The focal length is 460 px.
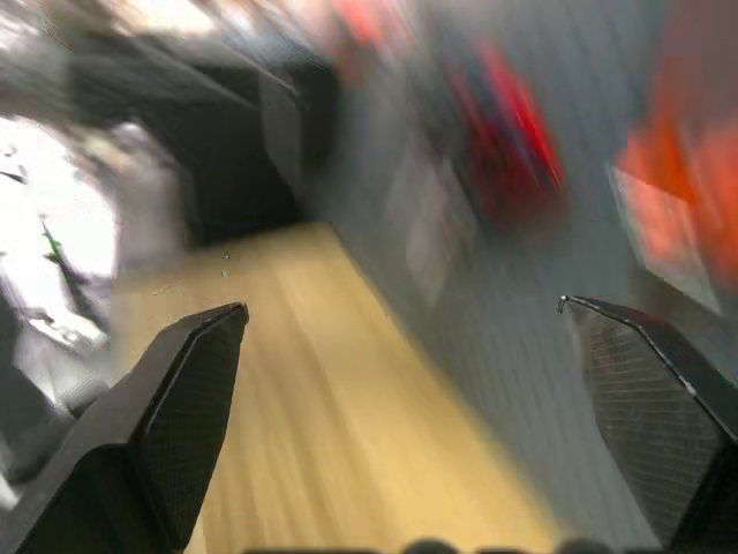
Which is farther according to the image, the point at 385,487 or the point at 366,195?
the point at 366,195

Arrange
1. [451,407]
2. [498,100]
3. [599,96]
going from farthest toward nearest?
1. [451,407]
2. [498,100]
3. [599,96]

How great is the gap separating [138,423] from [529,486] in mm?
364

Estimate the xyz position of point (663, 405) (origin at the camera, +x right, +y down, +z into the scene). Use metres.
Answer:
(0.047, 0.020, 0.071)

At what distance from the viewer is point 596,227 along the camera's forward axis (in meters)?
0.243

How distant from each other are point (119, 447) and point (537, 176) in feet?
0.865

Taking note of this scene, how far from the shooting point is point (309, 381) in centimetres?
44.4

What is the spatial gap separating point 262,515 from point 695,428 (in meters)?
0.341

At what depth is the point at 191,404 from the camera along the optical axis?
0.250 ft

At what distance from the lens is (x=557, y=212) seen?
26.5cm

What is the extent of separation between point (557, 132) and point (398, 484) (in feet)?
0.920

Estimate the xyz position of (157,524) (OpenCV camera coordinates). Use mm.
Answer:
(-31, 37, 67)

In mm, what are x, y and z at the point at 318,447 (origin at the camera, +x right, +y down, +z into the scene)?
(-38, 145, 388)

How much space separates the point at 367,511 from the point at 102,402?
12.61 inches

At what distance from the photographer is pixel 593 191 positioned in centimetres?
24.0

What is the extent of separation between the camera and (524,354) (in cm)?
32.4

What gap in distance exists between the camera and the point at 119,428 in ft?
0.204

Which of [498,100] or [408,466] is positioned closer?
[498,100]

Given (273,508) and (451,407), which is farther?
(451,407)

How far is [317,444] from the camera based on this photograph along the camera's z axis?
0.389 metres

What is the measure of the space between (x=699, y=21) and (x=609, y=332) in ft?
0.559

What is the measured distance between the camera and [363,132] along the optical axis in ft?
1.507

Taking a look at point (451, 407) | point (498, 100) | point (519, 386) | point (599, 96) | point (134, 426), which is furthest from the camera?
point (451, 407)
